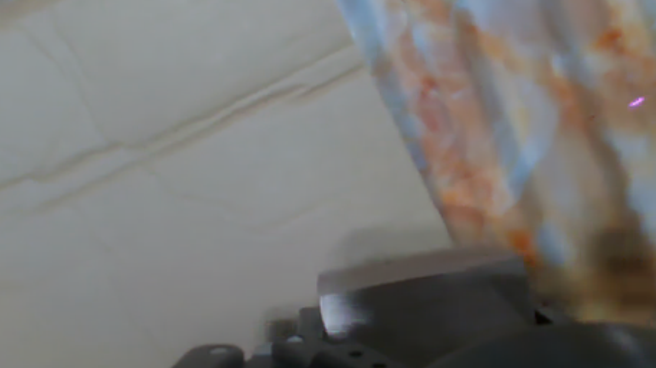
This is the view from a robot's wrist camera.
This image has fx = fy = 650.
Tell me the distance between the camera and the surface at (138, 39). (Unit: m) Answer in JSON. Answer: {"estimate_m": 0.304}
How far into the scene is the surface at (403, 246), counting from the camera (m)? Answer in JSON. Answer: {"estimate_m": 0.312}
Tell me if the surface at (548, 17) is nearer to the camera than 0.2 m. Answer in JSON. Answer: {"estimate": false}
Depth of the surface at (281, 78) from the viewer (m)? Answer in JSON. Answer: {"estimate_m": 0.308}
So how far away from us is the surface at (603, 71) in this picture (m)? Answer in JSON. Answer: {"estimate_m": 0.326}
